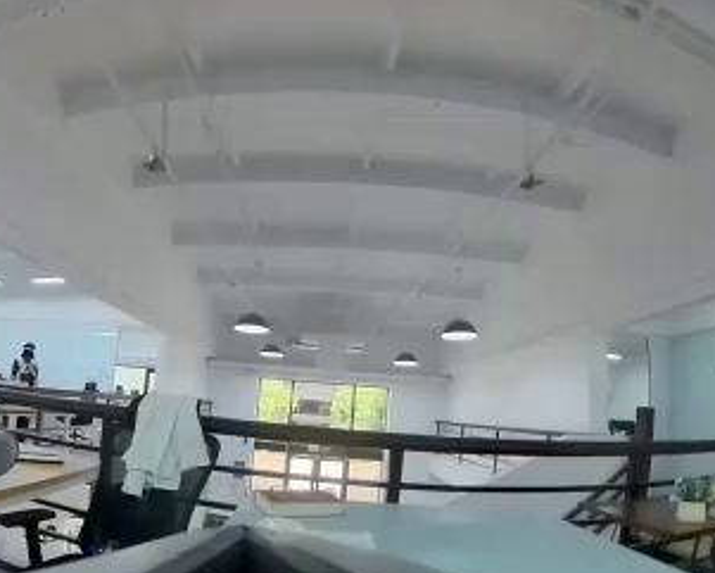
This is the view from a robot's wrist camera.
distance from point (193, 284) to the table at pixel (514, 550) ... 6.0 m
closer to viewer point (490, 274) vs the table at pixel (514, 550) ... The table at pixel (514, 550)
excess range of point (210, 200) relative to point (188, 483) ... 3.4 m
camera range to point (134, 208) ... 3.9 m
